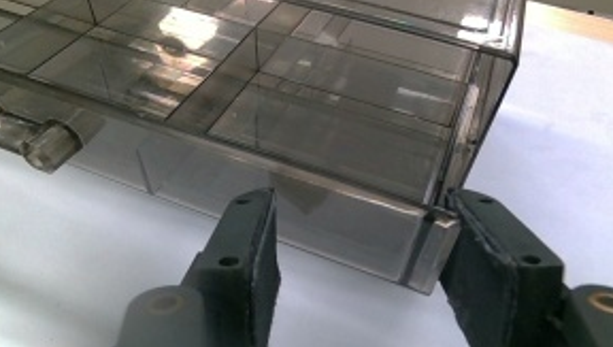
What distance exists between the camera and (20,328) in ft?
0.564

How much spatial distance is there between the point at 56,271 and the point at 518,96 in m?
0.273

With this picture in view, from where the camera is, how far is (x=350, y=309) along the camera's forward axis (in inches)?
7.20

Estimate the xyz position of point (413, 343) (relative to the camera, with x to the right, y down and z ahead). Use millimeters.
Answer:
(42, 66, 174)

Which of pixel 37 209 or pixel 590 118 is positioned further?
pixel 590 118

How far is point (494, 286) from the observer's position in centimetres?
7.4

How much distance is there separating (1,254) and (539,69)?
0.329 metres

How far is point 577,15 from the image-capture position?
0.402m

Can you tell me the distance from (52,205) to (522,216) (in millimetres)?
222

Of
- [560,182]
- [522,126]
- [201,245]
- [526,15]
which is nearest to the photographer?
[201,245]

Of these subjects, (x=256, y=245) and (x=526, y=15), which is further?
(x=526, y=15)

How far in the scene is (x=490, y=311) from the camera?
76 millimetres

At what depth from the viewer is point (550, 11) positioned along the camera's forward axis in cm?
40.2

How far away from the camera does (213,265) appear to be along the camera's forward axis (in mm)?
73

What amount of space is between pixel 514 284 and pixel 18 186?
0.737 ft

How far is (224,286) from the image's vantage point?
2.82 inches

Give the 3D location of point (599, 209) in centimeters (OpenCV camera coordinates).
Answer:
(14.8, 1.8, 22.8)

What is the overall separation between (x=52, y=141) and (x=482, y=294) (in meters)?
0.130

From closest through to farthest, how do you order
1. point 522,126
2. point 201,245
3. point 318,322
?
point 318,322 → point 201,245 → point 522,126

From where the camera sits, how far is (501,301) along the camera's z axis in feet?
0.237

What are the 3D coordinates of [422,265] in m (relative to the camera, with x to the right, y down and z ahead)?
(0.024, 0.019, 0.093)
